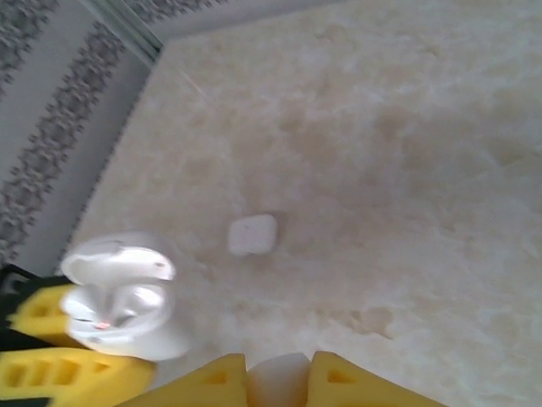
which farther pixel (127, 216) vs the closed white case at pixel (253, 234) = pixel (127, 216)
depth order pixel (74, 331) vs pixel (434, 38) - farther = pixel (434, 38)
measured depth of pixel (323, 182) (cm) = 49
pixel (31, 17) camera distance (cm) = 70
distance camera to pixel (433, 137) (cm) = 44
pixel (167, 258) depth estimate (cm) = 16
